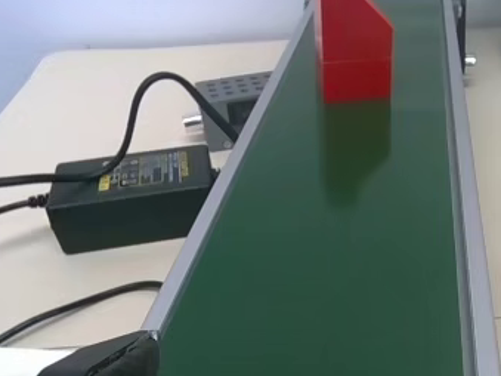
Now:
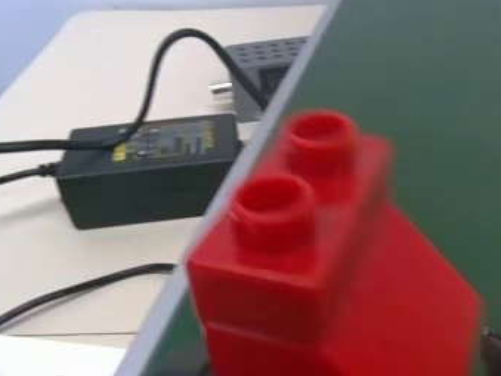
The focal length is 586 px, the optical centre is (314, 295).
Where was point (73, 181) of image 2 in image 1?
[61, 210]
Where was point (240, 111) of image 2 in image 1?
[211, 142]
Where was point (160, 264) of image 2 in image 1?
[148, 281]
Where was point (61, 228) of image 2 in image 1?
[51, 254]
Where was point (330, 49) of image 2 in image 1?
[290, 87]
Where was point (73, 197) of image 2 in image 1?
[61, 225]
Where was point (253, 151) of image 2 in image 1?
[226, 178]
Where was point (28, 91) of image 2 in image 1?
[11, 128]
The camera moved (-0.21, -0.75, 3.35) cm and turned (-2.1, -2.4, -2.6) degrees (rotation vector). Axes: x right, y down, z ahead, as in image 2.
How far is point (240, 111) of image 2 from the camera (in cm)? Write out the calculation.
Same point in image 1: (211, 142)
Lens distortion: small
Corrected for the turn = (211, 142) rotated by (2.1, 2.4, 2.6) degrees = (243, 116)
Shift in y = 116 - 111 = 5 px, too small to triangulate
Depth ≈ 38.6 cm
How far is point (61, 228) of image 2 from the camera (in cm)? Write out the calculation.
Same point in image 1: (51, 254)
Lens distortion: small
Corrected for the turn = (51, 254) rotated by (2.1, 2.4, 2.6) degrees = (82, 222)
Shift in x = 82 - 61 = 21 px
Pixels from centre = 82 - 314 = -232 px
Depth = (focal length × move right - pixels from centre × move ahead) / shift = (586 × (-0.21) - (-232) × 3.35) / 21 = (-123.06 - (-777.2)) / 21 = 654.14 / 21 = 31.1 cm
